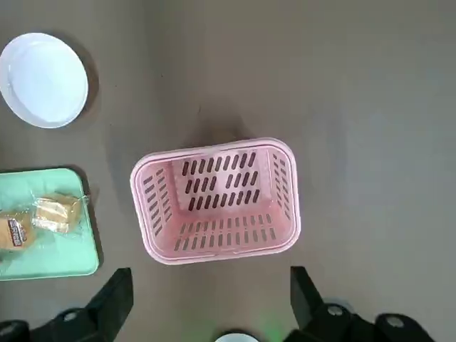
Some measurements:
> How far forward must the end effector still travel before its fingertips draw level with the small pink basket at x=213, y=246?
Approximately 34.8 centimetres.
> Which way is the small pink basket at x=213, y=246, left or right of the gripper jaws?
Should be left.
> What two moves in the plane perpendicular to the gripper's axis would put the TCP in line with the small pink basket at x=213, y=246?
Move 2.2 centimetres left and 12.5 centimetres down.
